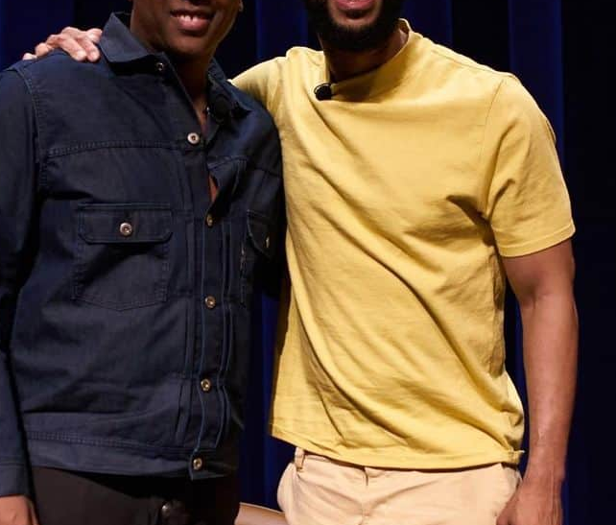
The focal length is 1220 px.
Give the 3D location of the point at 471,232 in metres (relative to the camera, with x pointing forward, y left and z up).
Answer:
(1.63, -0.22, 0.04)

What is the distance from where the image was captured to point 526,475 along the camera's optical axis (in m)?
1.56

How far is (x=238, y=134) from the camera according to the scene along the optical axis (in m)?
1.61

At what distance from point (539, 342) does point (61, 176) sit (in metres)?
0.65

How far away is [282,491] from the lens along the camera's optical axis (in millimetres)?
1736

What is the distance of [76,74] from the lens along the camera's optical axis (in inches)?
58.3

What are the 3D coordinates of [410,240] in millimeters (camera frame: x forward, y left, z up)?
(1599, -133, 29)

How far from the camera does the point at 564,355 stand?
1595 millimetres

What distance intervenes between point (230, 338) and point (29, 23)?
56.9 inches

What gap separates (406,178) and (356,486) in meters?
0.41

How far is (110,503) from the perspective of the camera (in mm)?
1413

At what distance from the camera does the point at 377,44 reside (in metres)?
1.62

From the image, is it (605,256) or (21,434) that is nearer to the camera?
(21,434)

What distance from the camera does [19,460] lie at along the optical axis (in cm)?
136

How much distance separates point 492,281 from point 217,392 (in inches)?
16.3

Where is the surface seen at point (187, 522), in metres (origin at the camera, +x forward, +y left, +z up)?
(1.48, 0.15, -0.32)

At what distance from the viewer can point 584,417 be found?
2.81m

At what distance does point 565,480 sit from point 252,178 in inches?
60.5

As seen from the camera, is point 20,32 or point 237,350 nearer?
point 237,350

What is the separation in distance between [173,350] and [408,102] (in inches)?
18.1

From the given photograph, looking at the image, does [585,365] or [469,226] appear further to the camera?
[585,365]
